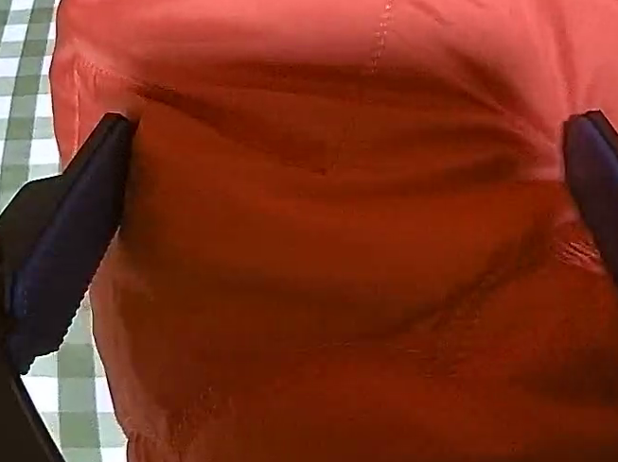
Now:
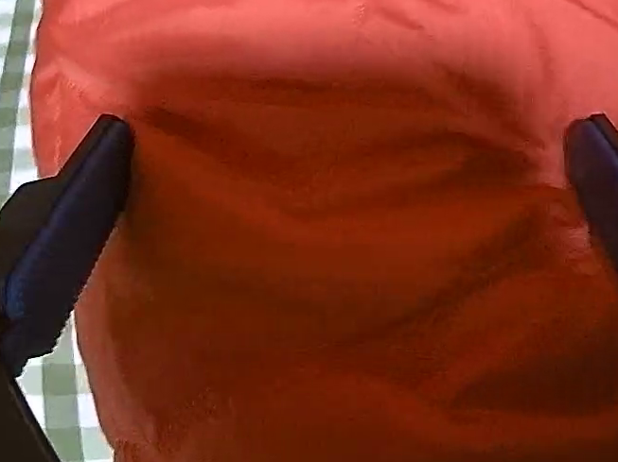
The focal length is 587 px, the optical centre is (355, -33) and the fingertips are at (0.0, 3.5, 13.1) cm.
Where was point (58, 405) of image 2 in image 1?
[74, 388]
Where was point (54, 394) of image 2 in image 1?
[70, 376]
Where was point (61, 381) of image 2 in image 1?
[77, 363]
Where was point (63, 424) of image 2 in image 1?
[78, 408]
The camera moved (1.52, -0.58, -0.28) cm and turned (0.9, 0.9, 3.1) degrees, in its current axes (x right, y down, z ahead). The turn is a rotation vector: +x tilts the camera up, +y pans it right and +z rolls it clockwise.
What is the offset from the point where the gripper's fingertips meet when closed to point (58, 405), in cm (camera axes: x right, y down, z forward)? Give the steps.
In image 1: (74, 388)
Lens distortion: too large to triangulate
Estimated depth ≈ 19.2 cm
Right of the camera ≈ -14.1 cm
Down from the camera ≈ 20.9 cm
From the fingertips = (right, down, depth) − fingertips = (-14.1, 20.9, 19.2) − (0.0, 3.5, 13.1) = (-14.1, 17.4, 6.1) cm
Would the fingertips close on that exact spot? no
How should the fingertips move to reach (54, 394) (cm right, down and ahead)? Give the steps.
In image 1: (70, 376)
Lens distortion: too large to triangulate
Estimated depth ≈ 19.6 cm
Right of the camera ≈ -14.4 cm
Down from the camera ≈ 20.5 cm
From the fingertips = (right, down, depth) − fingertips = (-14.4, 20.5, 19.6) − (0.0, 3.5, 13.1) = (-14.4, 17.0, 6.5) cm
Would the fingertips close on that exact spot? no
